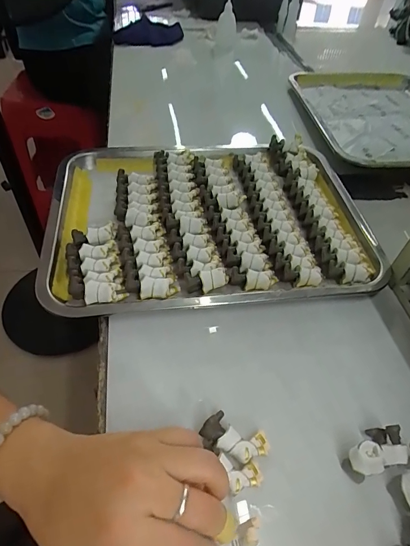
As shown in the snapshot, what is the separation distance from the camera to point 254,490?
0.243m

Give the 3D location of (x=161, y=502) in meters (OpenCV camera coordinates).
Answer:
(-0.023, 0.120, 0.183)

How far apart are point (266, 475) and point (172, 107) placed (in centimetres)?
102.7

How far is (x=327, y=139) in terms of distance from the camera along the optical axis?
0.509 m

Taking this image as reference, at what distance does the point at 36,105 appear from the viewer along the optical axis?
119.5cm

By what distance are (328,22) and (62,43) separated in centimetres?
83.7

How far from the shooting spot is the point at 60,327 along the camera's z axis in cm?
132.6

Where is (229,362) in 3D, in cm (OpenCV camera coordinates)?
(2.1, 7.6, 29.5)

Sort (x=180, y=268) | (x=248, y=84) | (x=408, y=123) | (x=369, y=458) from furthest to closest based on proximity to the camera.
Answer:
(x=248, y=84)
(x=408, y=123)
(x=180, y=268)
(x=369, y=458)

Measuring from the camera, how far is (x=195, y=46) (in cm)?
86.2

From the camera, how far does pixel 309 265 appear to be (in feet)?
1.172

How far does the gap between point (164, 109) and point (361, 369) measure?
0.957 meters

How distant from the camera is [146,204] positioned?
0.399m

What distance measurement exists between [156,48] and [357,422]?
850mm

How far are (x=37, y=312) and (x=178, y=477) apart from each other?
4.153 ft

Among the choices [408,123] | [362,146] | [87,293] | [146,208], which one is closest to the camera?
[87,293]

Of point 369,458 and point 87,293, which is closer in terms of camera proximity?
point 369,458

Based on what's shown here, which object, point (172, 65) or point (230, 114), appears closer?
point (172, 65)

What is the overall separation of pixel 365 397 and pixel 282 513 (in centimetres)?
11.9

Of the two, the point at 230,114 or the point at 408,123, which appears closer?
the point at 408,123

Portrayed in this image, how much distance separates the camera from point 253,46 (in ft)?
2.936

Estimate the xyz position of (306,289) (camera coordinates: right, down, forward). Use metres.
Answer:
(0.098, 0.016, 0.338)

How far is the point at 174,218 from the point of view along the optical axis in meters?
0.378
